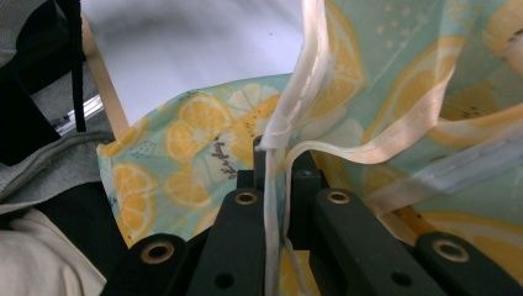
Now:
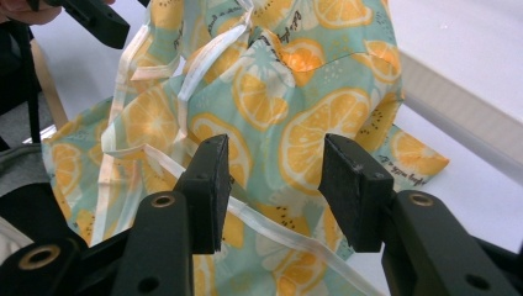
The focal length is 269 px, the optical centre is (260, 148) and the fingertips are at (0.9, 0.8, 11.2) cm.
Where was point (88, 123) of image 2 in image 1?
[154, 128]
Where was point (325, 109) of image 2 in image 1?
out of view
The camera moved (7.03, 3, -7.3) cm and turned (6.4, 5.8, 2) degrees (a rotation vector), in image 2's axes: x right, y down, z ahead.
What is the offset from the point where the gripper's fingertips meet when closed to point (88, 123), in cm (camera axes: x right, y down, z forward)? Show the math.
In image 1: (154, 128)
Lens distortion: small
Corrected for the turn = (154, 128) rotated by (-6.4, -5.8, -2) degrees = (121, 162)
Shift in y = 162 − 123 = 39 px
Pixels from centre = 162 − 148 = 14 px
Depth = (focal length × move down − pixels from centre × move ahead) / shift = (269 × 3 − 14 × (-7.3)) / 39 = (807 − (-102.2)) / 39 = 909.2 / 39 = 23.3 cm
Right of the camera ≈ -15.1 cm
Down from the camera ≈ -2.2 cm
From the fingertips = (right, down, depth) − fingertips = (-15.1, -2.2, 23.3) − (0.9, 0.8, 11.2) = (-16.0, -3.0, 12.1) cm
Between the fingers? no
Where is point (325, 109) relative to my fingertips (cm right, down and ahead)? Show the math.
In image 1: out of view, so can't triangulate
Estimated depth ≈ 13.0 cm
Right of the camera = (x − centre x) × depth / focal length = (325 − 260) × 13.0 / 269 = 3.1 cm
Down from the camera = (y − centre y) × depth / focal length = (109 − 148) × 13.0 / 269 = -1.9 cm
From the fingertips = (right, down, depth) − fingertips = (3.1, -1.9, 13.0) − (0.9, 0.8, 11.2) = (2.2, -2.7, 1.8) cm
Between the fingers? no
